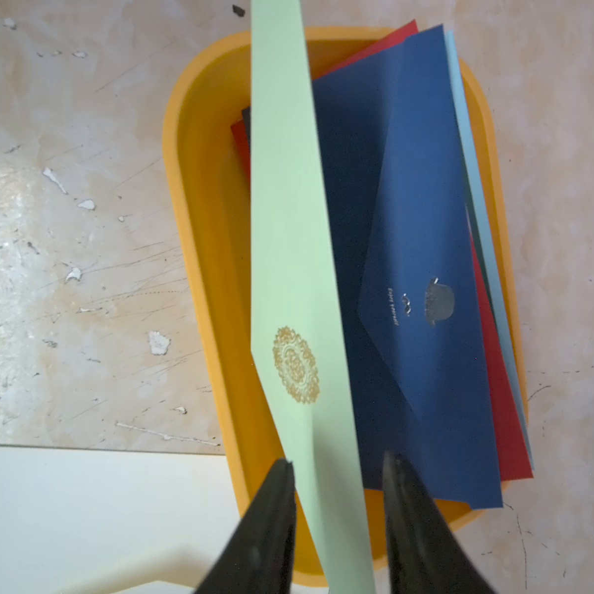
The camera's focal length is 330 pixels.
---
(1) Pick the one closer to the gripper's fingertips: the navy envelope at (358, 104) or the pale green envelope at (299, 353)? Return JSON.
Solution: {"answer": "pale green envelope"}
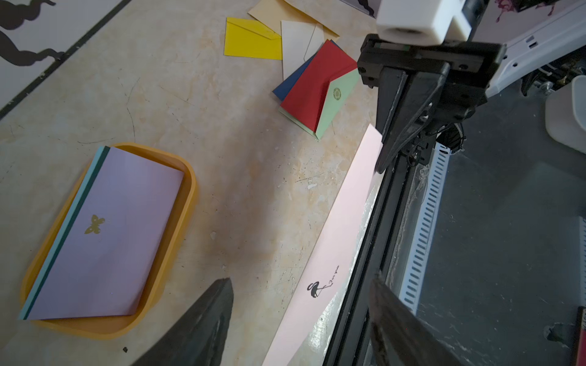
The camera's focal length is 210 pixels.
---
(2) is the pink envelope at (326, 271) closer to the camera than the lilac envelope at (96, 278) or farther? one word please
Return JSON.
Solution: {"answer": "closer"}
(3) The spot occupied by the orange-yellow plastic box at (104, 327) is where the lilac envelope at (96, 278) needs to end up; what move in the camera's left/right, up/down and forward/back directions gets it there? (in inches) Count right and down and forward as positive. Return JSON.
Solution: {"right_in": 1.0, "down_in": 2.1, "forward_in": -0.6}
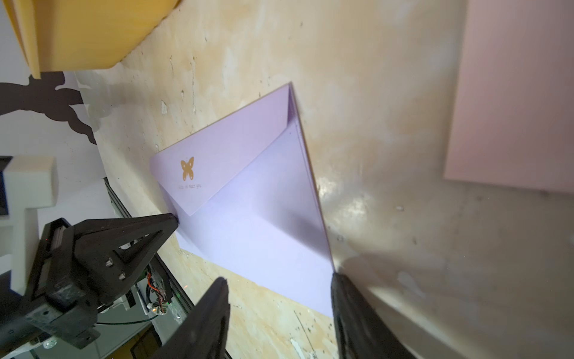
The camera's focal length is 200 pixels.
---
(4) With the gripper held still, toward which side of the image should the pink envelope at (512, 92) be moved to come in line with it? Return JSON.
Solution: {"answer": "left"}
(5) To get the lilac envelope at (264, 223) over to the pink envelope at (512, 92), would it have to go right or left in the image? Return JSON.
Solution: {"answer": "right"}
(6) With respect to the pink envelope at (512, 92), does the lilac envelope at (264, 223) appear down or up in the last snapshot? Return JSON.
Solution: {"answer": "down"}
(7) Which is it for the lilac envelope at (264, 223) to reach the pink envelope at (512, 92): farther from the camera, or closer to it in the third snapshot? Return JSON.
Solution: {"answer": "closer"}
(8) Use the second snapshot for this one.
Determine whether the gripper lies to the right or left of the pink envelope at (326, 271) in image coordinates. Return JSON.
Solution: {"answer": "left"}
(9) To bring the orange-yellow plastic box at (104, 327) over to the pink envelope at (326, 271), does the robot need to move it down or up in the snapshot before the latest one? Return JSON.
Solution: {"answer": "up"}
